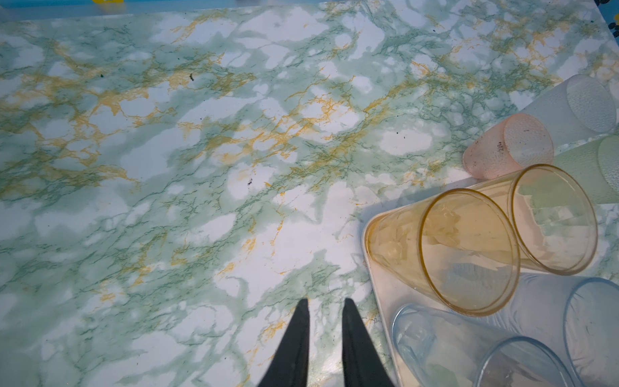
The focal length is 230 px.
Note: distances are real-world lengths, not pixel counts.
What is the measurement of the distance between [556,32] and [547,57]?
74 millimetres

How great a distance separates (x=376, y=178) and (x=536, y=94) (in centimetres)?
34.9

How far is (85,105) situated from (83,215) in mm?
126

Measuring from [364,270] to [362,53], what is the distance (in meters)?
0.304

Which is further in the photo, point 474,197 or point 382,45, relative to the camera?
point 382,45

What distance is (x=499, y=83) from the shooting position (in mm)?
363

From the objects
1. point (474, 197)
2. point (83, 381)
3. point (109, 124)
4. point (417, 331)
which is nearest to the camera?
point (474, 197)

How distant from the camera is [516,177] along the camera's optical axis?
17.2 cm

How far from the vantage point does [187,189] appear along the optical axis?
11.23 inches

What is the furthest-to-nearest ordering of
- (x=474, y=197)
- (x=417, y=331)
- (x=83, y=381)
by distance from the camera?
(x=83, y=381) > (x=417, y=331) > (x=474, y=197)

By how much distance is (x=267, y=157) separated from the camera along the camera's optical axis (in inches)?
11.87

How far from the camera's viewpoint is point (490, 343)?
15.2 centimetres

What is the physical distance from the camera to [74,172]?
0.277 meters

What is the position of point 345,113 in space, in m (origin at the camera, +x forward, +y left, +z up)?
(0.323, -0.054, 0.110)

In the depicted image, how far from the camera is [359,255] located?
0.957 feet

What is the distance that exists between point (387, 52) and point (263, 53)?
196mm

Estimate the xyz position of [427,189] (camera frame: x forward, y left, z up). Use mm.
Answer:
(316, -172, 6)

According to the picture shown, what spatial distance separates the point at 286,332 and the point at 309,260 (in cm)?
21.2

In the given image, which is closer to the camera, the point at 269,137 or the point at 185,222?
the point at 185,222

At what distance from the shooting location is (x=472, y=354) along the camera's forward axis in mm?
156

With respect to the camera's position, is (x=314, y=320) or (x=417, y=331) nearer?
(x=417, y=331)

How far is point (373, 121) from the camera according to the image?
1.068ft

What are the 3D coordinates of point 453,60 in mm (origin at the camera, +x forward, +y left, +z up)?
(360, -247, 213)
